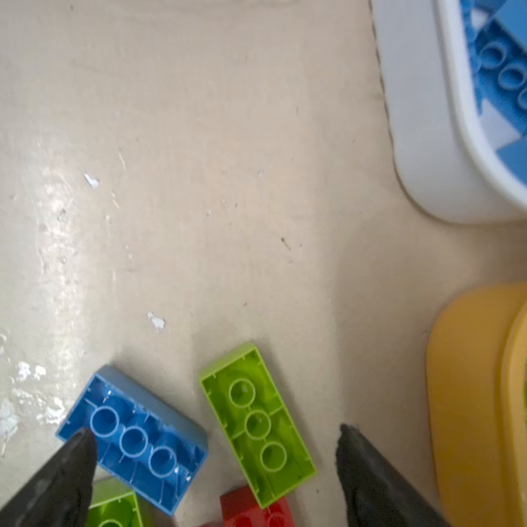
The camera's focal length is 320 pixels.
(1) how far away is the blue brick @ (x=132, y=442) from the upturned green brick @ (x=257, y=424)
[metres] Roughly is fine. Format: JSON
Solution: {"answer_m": 0.06}
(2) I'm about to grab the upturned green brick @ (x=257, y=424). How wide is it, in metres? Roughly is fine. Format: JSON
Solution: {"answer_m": 0.03}
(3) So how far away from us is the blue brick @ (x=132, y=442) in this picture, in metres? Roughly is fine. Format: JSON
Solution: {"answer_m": 0.15}
